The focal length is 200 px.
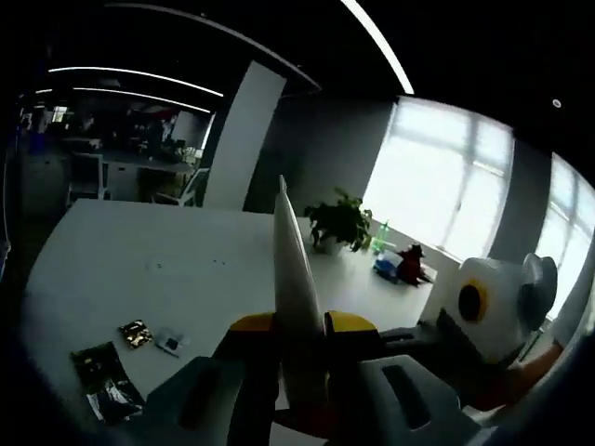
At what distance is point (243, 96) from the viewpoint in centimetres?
235.8

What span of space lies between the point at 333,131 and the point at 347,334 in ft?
10.45

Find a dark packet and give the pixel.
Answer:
(102, 372)

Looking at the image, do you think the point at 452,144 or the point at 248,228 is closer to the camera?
the point at 248,228

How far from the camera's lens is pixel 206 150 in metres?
2.70

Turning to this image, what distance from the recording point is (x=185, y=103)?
151.57 inches

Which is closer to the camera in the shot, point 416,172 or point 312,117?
point 416,172

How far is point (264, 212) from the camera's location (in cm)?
371.8

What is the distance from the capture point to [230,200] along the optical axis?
9.890 feet

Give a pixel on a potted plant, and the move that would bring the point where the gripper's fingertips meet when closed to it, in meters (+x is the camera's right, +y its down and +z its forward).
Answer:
(342, 221), offset (0.212, -0.059, 0.883)

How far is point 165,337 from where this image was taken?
27.8cm

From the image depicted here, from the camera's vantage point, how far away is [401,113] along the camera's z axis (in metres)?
2.21

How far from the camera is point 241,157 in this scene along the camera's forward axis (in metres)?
2.83

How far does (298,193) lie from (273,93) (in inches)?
68.69

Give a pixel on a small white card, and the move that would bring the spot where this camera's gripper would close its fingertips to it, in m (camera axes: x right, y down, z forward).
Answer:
[171,342], offset (-0.259, 0.188, 0.152)

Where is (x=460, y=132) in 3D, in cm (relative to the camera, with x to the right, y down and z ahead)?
(198.2, -113.5, 166.4)

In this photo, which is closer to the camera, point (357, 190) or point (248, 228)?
point (248, 228)

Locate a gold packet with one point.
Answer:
[138, 332]

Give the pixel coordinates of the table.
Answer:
(139, 269)

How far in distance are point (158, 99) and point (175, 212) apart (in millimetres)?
4917

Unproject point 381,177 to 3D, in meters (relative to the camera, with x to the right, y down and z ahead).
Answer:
(1.068, -0.608, 2.449)

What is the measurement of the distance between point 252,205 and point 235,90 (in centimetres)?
225.1
